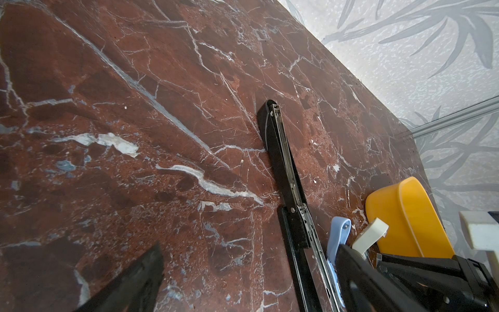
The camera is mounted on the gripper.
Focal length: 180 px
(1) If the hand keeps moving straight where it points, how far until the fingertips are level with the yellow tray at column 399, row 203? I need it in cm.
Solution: That'd be 15.7 cm.
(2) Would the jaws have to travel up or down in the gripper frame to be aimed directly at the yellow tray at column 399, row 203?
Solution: Move the gripper down.
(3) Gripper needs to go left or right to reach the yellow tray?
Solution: Should be right.
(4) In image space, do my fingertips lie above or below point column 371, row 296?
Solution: The fingertips appear above point column 371, row 296 in the picture.
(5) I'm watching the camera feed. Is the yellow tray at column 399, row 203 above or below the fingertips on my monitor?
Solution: In the frame, the yellow tray at column 399, row 203 is above the fingertips.
